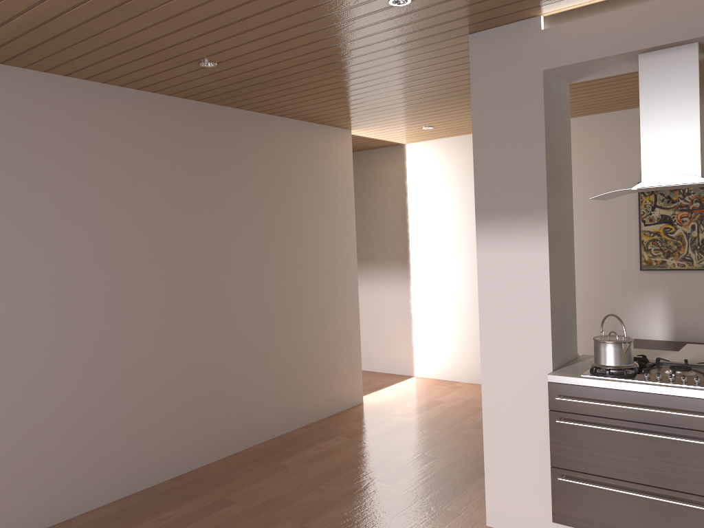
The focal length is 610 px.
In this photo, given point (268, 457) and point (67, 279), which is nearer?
point (67, 279)

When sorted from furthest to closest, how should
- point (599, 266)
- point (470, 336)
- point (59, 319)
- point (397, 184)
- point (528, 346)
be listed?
point (397, 184) > point (470, 336) > point (599, 266) > point (59, 319) > point (528, 346)

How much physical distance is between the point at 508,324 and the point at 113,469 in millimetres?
2679

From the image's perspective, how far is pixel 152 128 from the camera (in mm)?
4209

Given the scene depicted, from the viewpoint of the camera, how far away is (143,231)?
4145 mm

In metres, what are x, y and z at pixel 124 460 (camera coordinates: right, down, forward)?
(-1.50, 1.30, 4.02)

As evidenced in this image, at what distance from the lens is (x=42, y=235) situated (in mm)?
3614

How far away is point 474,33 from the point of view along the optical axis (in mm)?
3272

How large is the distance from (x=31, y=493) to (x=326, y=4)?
3.16 meters

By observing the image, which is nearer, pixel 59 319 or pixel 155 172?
pixel 59 319

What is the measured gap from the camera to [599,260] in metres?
5.78

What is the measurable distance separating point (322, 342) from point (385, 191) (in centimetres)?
236

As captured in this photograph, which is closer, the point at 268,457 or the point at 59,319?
the point at 59,319

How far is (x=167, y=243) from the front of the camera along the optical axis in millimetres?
4293

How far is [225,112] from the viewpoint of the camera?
4.73m

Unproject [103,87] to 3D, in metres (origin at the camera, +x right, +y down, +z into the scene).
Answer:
(-1.60, -1.14, 3.93)

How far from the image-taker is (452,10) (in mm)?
2928

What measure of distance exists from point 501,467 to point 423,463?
115 centimetres

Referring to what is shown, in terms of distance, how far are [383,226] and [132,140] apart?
12.2 ft

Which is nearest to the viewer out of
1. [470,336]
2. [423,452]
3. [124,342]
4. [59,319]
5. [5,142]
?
[5,142]

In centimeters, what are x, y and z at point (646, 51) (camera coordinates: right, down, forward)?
(136, -98, 282)

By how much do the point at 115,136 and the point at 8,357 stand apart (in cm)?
152

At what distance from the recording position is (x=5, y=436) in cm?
344
